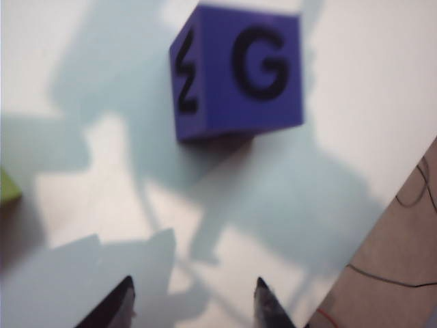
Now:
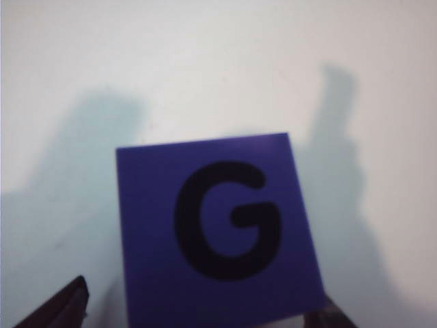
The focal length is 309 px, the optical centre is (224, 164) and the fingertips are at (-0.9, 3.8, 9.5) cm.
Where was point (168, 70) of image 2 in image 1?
out of view
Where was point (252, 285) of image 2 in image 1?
[269, 105]
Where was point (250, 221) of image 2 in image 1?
[273, 67]
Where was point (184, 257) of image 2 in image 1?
[235, 81]
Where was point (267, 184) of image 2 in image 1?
[283, 48]
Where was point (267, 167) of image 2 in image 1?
[284, 37]
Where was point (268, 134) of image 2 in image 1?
[286, 17]
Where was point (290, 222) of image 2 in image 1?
[294, 73]
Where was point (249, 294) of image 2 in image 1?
[267, 109]
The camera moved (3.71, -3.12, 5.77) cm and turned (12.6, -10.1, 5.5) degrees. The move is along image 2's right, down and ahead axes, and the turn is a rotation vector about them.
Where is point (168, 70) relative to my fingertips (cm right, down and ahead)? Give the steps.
In image 1: out of view, so can't triangulate
Depth by eye ≈ 14.7 cm
Right of the camera = (x - centre x) · depth / focal length = (168 - 224) · 14.7 / 309 = -2.7 cm
Down from the camera = (y - centre y) · depth / focal length = (70 - 164) · 14.7 / 309 = -4.5 cm
Offset = (right, down, depth) - fingertips = (-2.7, -4.5, 14.7) - (-0.9, 3.8, 9.5) = (-1.8, -8.3, 5.2) cm
Between the fingers? no
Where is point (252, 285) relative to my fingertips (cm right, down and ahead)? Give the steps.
In image 1: (269, 105)
Lens distortion: small
Without the rotation = (269, 105) rotated by (-12.6, 10.1, -5.5) degrees = (323, 166)
Shift in y = 166 - 285 = -119 px
Pixels from centre = 166 - 164 = 2 px
Depth = (focal length · move down - pixels from centre · move ahead) / shift = (309 · (-3.12) - 2 · 5.77) / (-119) = (-964.08 - 11.54) / (-119) = -975.62 / (-119) = 8.2 cm
Right of the camera = (x - centre x) · depth / focal length = (252 - 224) · 8.2 / 309 = 0.7 cm
Down from the camera = (y - centre y) · depth / focal length = (285 - 164) · 8.2 / 309 = 3.2 cm
Offset = (right, down, depth) - fingertips = (0.7, 3.2, 8.2) - (-0.9, 3.8, 9.5) = (1.6, -0.6, -1.3) cm
Between the fingers? maybe
